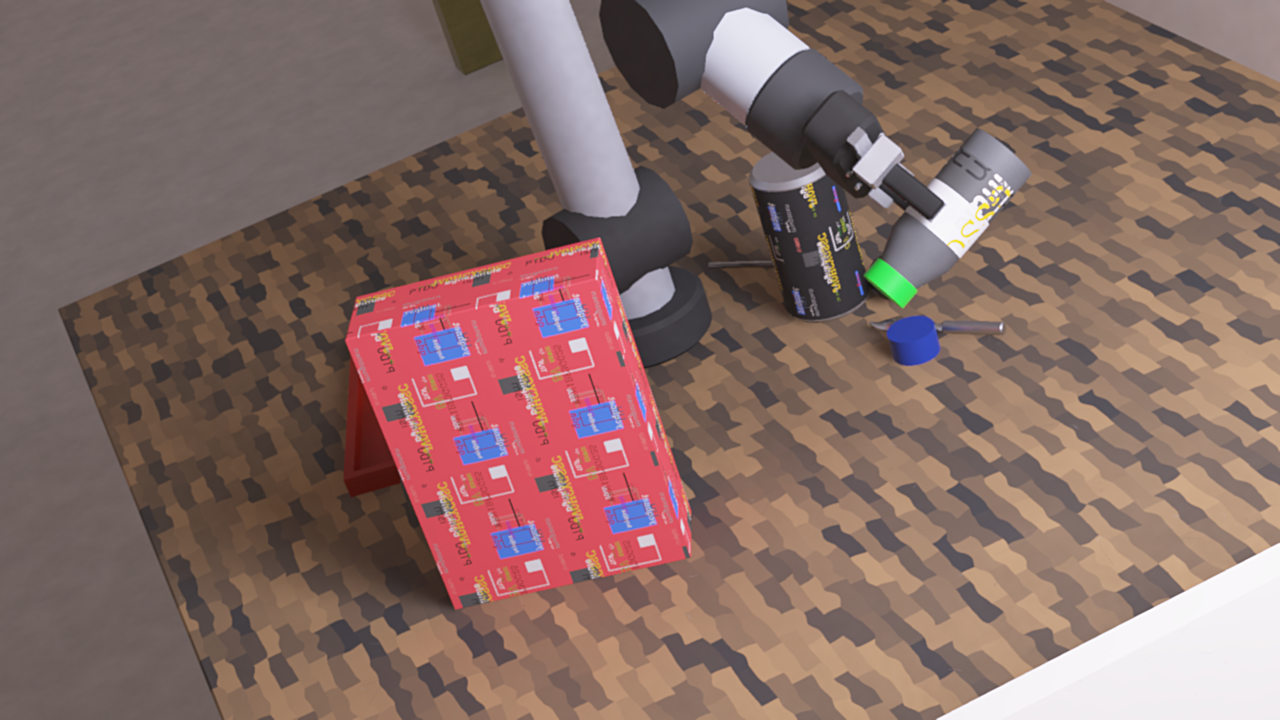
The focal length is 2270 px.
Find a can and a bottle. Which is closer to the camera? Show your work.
Can: at (809, 240), depth ≈ 166.5 cm
Bottle: at (957, 225), depth ≈ 129.8 cm
Compare the depths: 129.8 < 166.5
Closer: bottle
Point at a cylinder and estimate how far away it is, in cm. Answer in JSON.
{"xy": [913, 340], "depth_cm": 160.9}
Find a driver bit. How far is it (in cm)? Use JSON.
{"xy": [740, 264], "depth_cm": 181.2}
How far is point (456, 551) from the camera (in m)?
1.50
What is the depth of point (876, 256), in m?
1.77
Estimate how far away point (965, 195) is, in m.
1.30
